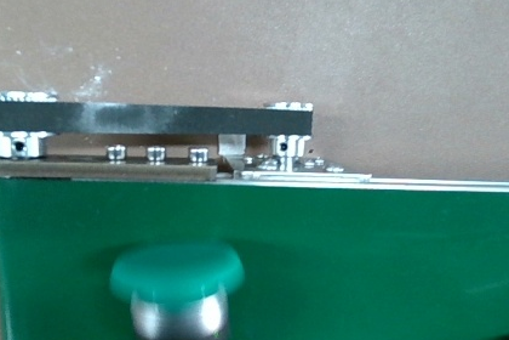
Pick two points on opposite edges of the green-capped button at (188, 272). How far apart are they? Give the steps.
True size ≈ 4.5 cm
Endpoints: (110, 277), (243, 269)
Size in pixels = √((243 - 110)² + (277 - 269)²) = 133 px
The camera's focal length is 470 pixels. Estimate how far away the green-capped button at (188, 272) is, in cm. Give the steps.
Distance from the camera = focal length · true size / size in pixels = 470 · 4.5 / 133 = 15.9 cm
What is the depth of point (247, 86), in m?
0.221
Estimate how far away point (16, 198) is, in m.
0.158
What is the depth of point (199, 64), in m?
0.216
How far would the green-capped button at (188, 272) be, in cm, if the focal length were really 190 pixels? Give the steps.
Distance from the camera = focal length · true size / size in pixels = 190 · 4.5 / 133 = 6.4 cm
